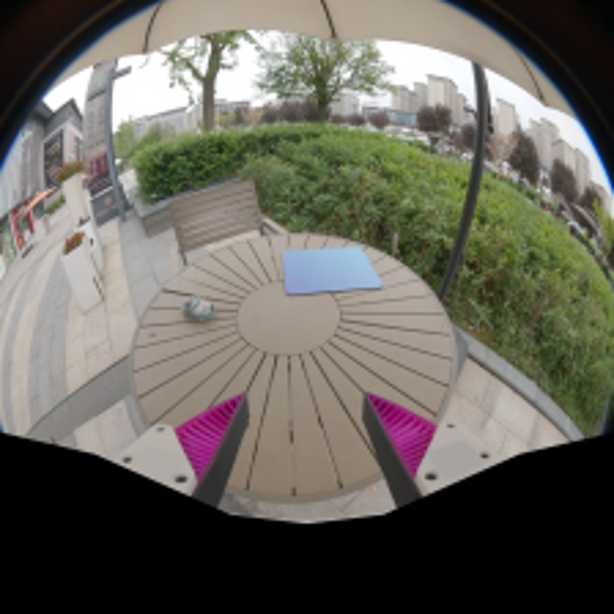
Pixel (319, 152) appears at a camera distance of 264 centimetres.
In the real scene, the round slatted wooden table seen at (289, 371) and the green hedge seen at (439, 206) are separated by 163 centimetres, point to point.
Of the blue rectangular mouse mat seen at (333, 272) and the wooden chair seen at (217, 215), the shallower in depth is the blue rectangular mouse mat.
